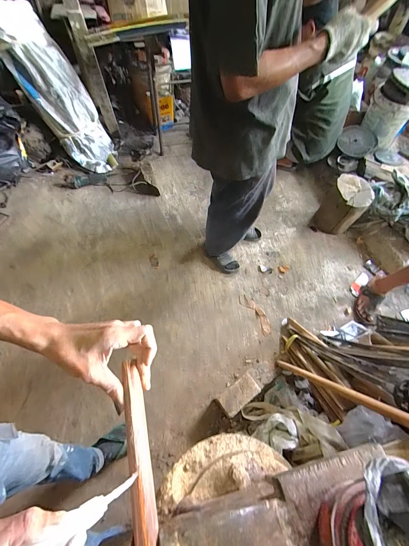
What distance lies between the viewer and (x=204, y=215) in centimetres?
178.1

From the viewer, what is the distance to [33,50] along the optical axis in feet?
5.032

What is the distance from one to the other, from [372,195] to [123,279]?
1497 mm

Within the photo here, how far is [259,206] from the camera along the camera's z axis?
113.9 centimetres

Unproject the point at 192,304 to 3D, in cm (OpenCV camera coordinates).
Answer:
(-6.5, 16.5, 141.6)

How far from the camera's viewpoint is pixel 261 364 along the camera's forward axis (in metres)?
1.216

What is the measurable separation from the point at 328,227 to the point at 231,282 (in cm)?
74.4

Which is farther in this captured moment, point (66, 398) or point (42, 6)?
point (42, 6)

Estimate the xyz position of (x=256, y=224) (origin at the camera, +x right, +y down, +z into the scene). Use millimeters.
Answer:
(329, -304, 1710)

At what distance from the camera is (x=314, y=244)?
169.4cm

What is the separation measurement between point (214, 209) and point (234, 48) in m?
0.523

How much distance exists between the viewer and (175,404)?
1.163 m

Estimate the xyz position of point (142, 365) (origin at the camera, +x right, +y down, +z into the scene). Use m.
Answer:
(-0.078, 0.116, 0.340)

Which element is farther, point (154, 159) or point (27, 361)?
point (154, 159)

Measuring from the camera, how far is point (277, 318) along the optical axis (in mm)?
1407

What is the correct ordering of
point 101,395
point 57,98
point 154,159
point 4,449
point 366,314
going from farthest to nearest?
point 154,159 > point 57,98 > point 366,314 > point 101,395 > point 4,449

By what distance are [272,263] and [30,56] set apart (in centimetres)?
182.1

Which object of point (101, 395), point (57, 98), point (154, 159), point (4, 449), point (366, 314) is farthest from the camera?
point (154, 159)

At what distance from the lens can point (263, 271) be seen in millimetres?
1551

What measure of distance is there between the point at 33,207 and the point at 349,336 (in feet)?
6.322

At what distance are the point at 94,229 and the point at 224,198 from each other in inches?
37.28

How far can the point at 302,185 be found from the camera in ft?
6.629
